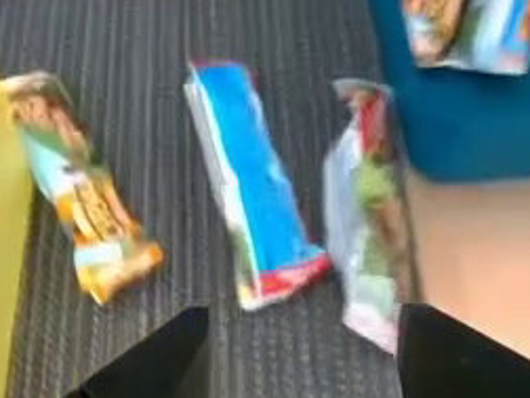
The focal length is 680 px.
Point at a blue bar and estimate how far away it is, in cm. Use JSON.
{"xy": [253, 211], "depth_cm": 30.5}
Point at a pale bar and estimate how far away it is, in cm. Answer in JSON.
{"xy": [369, 211], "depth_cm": 30.1}
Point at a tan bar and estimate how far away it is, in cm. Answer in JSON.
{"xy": [85, 211], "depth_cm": 30.4}
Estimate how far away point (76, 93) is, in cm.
36.9
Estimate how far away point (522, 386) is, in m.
0.074
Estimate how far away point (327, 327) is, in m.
0.301
